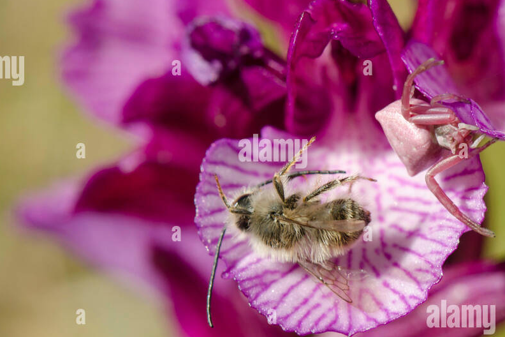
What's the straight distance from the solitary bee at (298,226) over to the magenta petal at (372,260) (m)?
Approximately 0.005m.

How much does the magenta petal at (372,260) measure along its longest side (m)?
Approximately 0.019m.

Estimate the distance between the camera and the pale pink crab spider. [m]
Approximately 0.077m.

